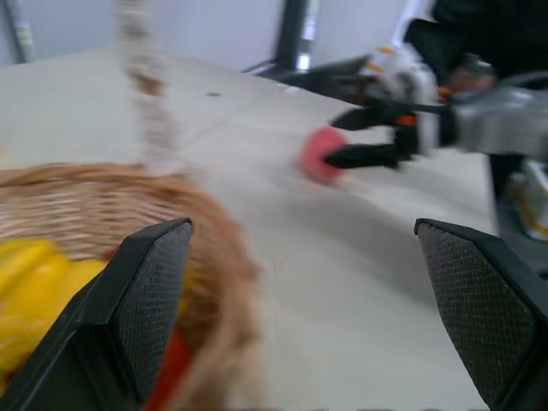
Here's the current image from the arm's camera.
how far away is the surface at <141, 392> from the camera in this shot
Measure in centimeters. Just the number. 6.7
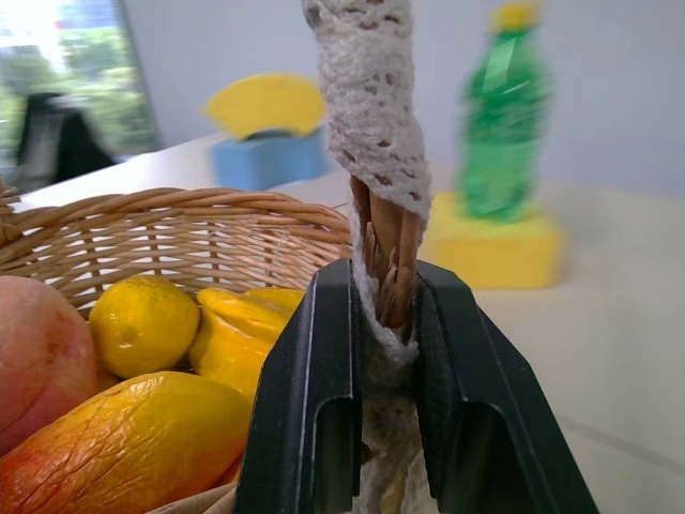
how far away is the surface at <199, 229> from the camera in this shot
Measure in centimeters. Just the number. 24.6
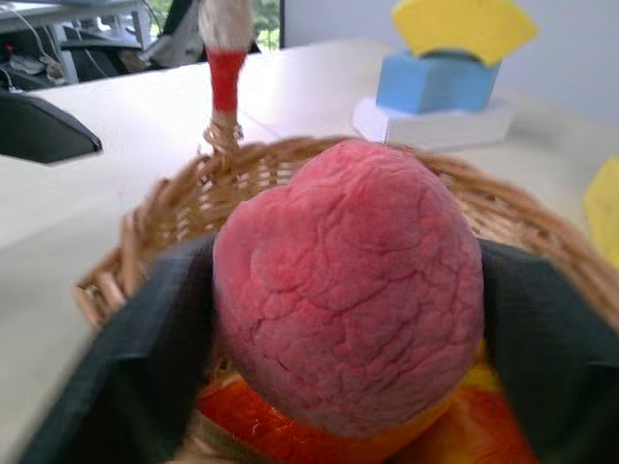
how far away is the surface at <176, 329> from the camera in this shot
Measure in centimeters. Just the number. 6.6
